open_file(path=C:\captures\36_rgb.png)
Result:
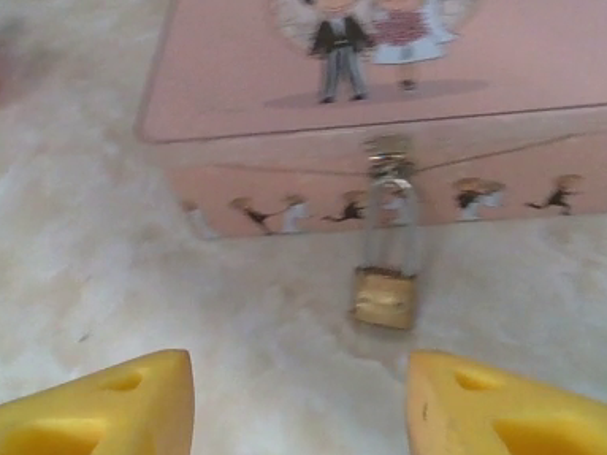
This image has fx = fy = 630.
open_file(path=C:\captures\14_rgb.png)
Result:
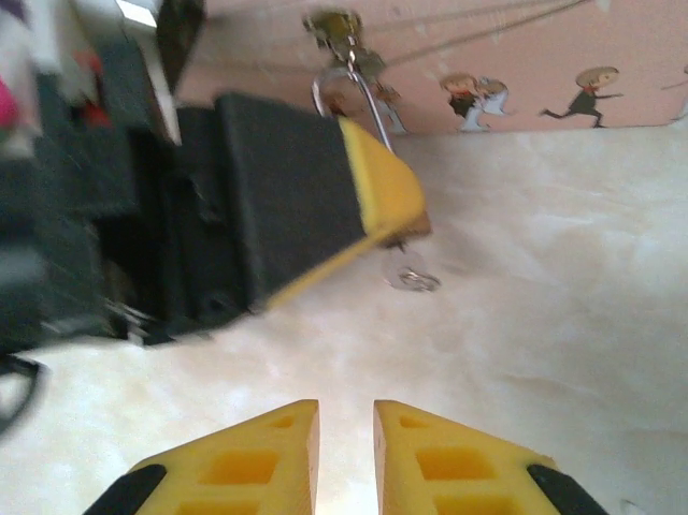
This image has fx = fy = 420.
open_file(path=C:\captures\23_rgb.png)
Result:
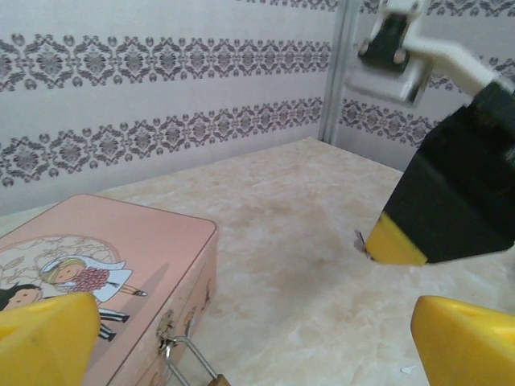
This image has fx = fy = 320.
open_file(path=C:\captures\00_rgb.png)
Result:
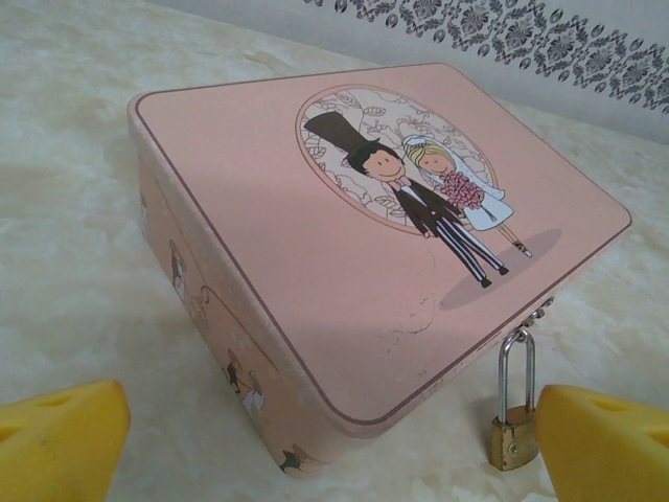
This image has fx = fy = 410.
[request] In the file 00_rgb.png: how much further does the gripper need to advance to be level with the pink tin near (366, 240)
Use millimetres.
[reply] 90 mm.
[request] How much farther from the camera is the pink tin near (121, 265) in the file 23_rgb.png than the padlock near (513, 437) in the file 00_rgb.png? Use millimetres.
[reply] 50 mm.
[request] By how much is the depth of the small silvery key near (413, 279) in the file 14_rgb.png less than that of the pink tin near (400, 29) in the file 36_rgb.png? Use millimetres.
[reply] 134 mm.
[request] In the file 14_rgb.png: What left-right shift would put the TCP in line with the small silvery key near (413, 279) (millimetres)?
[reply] Right by 30 mm.
